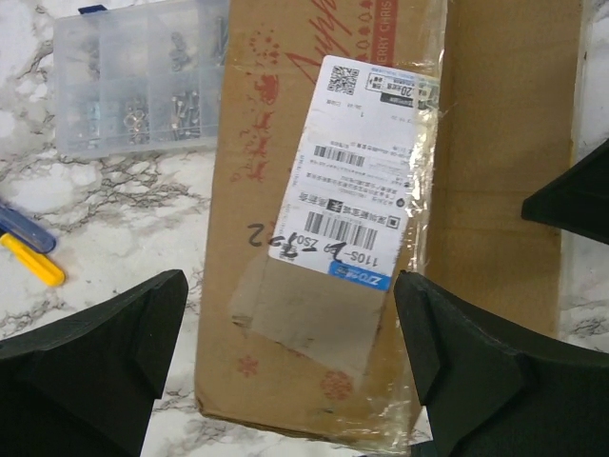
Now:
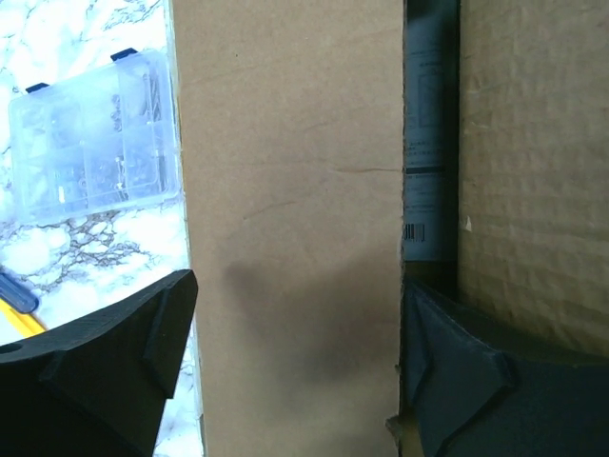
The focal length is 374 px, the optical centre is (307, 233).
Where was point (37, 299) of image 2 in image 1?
[55, 239]
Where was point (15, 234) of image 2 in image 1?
[29, 168]
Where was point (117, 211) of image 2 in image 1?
[163, 152]
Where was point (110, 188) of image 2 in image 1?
[161, 127]
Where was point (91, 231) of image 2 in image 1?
[130, 171]
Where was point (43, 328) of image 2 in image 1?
[61, 271]
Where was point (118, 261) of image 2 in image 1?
[161, 203]
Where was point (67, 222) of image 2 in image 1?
[99, 159]
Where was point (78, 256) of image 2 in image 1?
[111, 196]
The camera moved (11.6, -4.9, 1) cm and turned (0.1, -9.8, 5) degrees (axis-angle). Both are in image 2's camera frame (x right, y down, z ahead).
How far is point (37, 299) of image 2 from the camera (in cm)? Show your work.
Match in image 1: (55, 239)
Lens distortion: small
Corrected for the turn = (55, 239) rotated by (-0.1, 9.8, -5) degrees = (140, 256)
Disparity in x = 140 - 37 = 103 px
Pixels from centre = 140 - 307 = -167 px
Depth = (focal length * move right - pixels from centre * move ahead) / disparity = (374 * 11.6 - (-167) * 1) / 103 = (4338.4 - (-167)) / 103 = 4505.4 / 103 = 43.7 cm
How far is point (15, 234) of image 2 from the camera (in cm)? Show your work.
Match in image 1: (29, 168)
Lens distortion: small
Corrected for the turn = (29, 168) rotated by (-0.1, 9.8, -5) degrees = (114, 195)
Disparity in x = 114 - 15 = 99 px
Pixels from centre = 114 - 307 = -193 px
Depth = (focal length * move right - pixels from centre * move ahead) / disparity = (374 * 11.6 - (-193) * 1) / 99 = (4338.4 - (-193)) / 99 = 4531.4 / 99 = 45.8 cm
